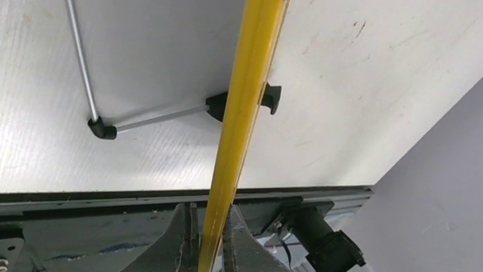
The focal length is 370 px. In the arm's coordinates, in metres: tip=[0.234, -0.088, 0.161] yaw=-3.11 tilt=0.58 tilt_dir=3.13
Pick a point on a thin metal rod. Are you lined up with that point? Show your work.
Thin metal rod: pixel (78, 45)
Going straight down, the gripper lands at: (88, 42)
Offset right in the picture ≈ -0.006 m
Offset up in the picture ≈ 0.001 m
Picture right, in the arm's axes = (cos(yaw), sin(yaw)) = (cos(-3.11), sin(-3.11)) = (-1.000, -0.032)
Picture up, in the arm's axes = (-sin(yaw), cos(yaw)) = (0.032, -1.000)
Move = offset right * picture right + offset up * picture up = -0.006 * (-1.000, -0.032) + 0.001 * (0.032, -1.000) = (0.006, -0.001) m
New position = tip + move = (0.234, -0.088) + (0.006, -0.001) = (0.240, -0.089) m
Length of the move = sqrt(0.006^2 + (-0.001)^2) = 0.006 m
Lined up (within 0.02 m)? 0.006 < 0.02, so yes
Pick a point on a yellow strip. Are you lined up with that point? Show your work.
Yellow strip: pixel (265, 35)
Going straight down, the gripper lands at: (88, 42)
Offset right in the picture ≈ 0.001 m
Offset up in the picture ≈ 0.090 m
Picture right, in the arm's axes = (cos(yaw), sin(yaw)) = (cos(-3.11), sin(-3.11)) = (-1.000, -0.032)
Picture up, in the arm's axes = (-sin(yaw), cos(yaw)) = (0.032, -1.000)
Move = offset right * picture right + offset up * picture up = 0.001 * (-1.000, -0.032) + 0.090 * (0.032, -1.000) = (0.002, -0.090) m
New position = tip + move = (0.234, -0.088) + (0.002, -0.090) = (0.236, -0.178) m
Length of the move = sqrt(0.002^2 + (-0.090)^2) = 0.090 m
Lined up (within 0.02 m)? 0.090 >= 0.02, so no
